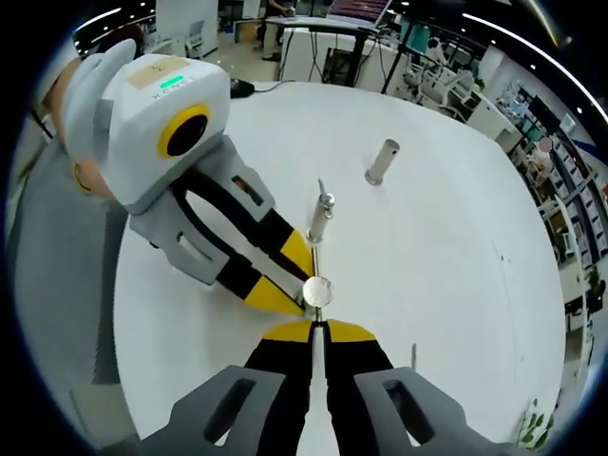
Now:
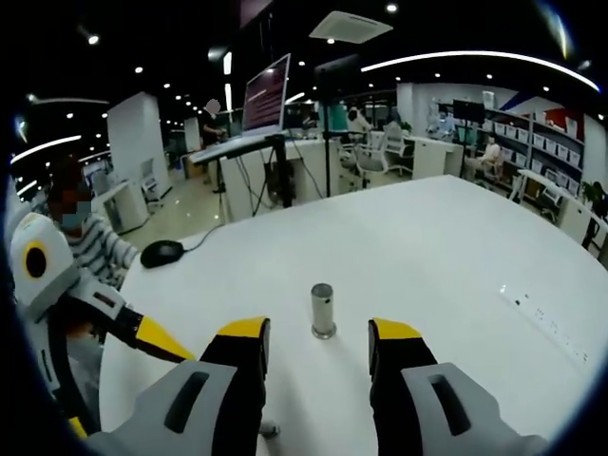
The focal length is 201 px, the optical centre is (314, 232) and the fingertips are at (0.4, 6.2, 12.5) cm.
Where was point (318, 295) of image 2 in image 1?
[390, 145]
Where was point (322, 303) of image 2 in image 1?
[389, 152]
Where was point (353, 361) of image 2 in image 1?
[391, 211]
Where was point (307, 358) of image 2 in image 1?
[356, 195]
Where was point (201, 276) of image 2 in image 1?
[273, 112]
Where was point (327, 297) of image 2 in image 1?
[395, 149]
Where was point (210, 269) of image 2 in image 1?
[282, 108]
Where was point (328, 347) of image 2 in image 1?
[375, 192]
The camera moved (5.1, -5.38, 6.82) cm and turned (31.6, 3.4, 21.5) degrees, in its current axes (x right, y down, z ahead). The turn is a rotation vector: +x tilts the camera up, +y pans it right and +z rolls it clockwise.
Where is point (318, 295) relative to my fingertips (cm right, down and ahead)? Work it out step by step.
Match in image 1: (390, 145)
Lens distortion: too large to triangulate
Depth ≈ 16.3 cm
Right of the camera ≈ 0.4 cm
Down from the camera ≈ 5.4 cm
From the fingertips = (right, down, depth) - fingertips = (0.4, 5.4, 16.3) - (0.4, 6.2, 12.5) = (0.0, -0.8, 3.8) cm
If I closed now, would that point be between the fingertips? no
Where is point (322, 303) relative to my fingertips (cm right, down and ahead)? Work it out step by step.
Match in image 1: (389, 152)
Lens distortion: too large to triangulate
Depth ≈ 16.3 cm
Right of the camera ≈ 0.7 cm
Down from the camera ≈ 6.1 cm
From the fingertips = (right, down, depth) - fingertips = (0.7, 6.1, 16.3) - (0.4, 6.2, 12.5) = (0.3, -0.1, 3.8) cm
If I closed now, would that point be between the fingertips? no
